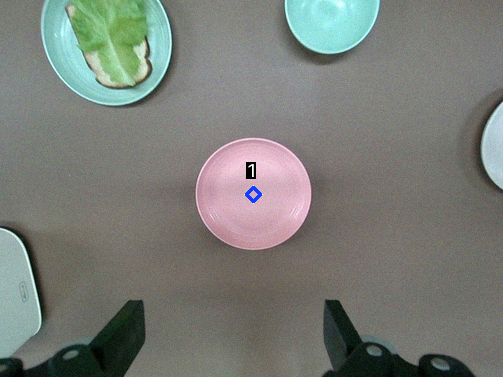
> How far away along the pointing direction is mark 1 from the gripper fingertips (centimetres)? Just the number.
38.6
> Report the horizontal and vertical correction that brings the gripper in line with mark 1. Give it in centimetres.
0.9 right, 2.4 up
